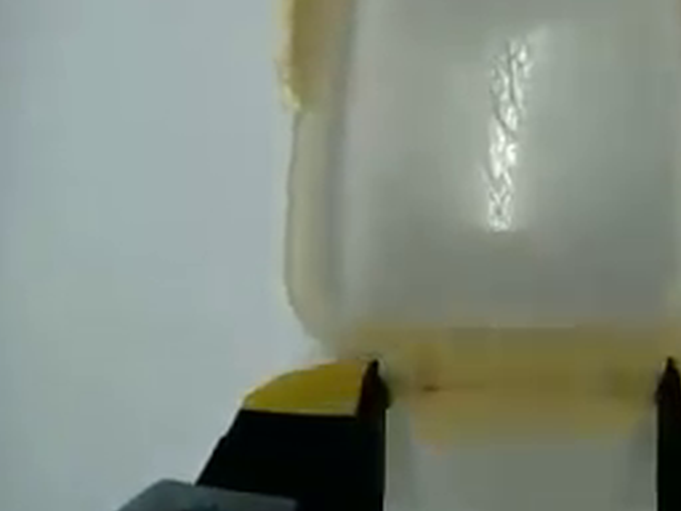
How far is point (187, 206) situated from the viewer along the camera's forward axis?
0.512ft

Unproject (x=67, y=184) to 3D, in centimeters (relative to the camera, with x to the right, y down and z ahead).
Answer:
(-9.2, -1.7, 17.1)

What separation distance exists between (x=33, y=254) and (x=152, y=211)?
0.185 feet

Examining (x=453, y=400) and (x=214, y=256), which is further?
(x=214, y=256)

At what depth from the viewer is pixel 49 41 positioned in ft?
0.58

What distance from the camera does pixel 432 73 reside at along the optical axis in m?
0.13

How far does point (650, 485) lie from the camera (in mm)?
116

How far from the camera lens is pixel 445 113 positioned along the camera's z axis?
13.2cm

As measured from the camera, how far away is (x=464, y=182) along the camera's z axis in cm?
13.1

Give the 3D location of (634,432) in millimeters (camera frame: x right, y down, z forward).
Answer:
(65, 46, 117)

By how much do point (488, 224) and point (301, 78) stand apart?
0.200ft

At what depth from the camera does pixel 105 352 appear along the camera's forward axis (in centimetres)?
16.4

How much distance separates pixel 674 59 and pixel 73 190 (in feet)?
0.60

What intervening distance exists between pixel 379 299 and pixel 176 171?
6.9 centimetres

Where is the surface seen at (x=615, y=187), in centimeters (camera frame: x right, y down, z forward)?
(6.4, -1.5, 12.0)

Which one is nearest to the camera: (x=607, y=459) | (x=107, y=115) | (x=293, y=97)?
(x=607, y=459)

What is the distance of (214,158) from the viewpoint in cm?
15.4

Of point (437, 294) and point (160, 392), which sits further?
point (160, 392)

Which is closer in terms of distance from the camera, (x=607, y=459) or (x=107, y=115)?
(x=607, y=459)

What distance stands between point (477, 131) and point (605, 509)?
0.330 feet

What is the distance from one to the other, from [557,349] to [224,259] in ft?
0.29

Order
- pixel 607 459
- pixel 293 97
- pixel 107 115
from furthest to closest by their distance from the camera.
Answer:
pixel 107 115 → pixel 293 97 → pixel 607 459

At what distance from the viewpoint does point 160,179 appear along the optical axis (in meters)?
0.16
